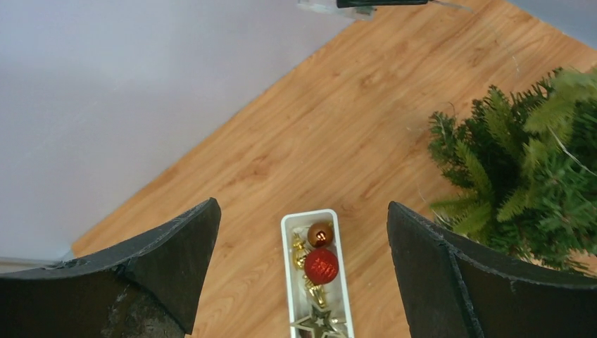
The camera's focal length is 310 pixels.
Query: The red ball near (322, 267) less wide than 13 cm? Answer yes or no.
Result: Yes.
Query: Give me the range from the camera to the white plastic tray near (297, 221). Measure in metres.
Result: 0.551 m or so.
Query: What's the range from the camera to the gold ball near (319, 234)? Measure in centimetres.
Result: About 53.5 cm.
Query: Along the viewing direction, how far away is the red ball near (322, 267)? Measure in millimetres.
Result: Maybe 484 mm.
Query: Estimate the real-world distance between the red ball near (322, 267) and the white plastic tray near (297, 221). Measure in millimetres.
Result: Best guess: 100 mm.
